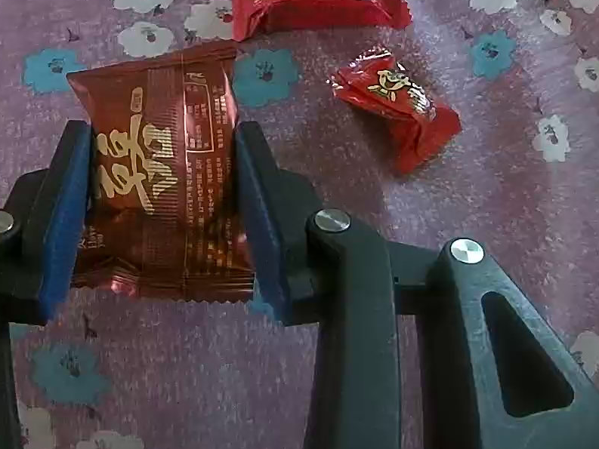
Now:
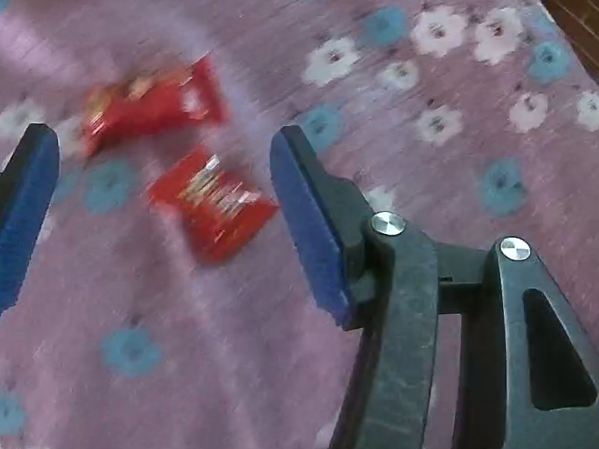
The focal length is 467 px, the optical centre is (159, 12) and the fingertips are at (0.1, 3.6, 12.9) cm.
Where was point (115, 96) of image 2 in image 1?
out of view
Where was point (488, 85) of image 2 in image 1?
out of view
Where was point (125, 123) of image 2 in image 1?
[295, 6]
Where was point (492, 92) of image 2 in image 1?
out of view
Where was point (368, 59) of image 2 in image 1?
[530, 1]
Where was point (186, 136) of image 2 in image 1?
[361, 34]
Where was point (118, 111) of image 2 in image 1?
out of view
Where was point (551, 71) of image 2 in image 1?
out of view
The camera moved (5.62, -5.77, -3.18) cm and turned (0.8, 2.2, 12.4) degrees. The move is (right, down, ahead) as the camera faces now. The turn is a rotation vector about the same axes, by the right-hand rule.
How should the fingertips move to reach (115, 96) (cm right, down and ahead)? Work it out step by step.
Same point in image 1: out of view, so can't triangulate
Estimated depth ~ 20.3 cm
Right of the camera = (x - centre x) * depth / focal length = (115 - 159) * 20.3 / 467 = -1.9 cm
Down from the camera = (y - centre y) * depth / focal length = (96 - 12) * 20.3 / 467 = 3.7 cm
Offset = (right, down, depth) - fingertips = (-1.9, 3.7, 20.3) - (0.1, 3.6, 12.9) = (-2.0, 0.1, 7.4) cm
Would closing now pinch that exact spot? no
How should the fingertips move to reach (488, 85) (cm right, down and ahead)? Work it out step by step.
Same point in image 1: out of view, so can't triangulate
Estimated depth ~ 15.7 cm
Right of the camera ~ 13.7 cm
Down from the camera ~ 3.0 cm
Offset = (right, down, depth) - fingertips = (13.7, 3.0, 15.7) - (0.1, 3.6, 12.9) = (13.6, -0.6, 2.8) cm
Would closing now pinch that exact spot? no
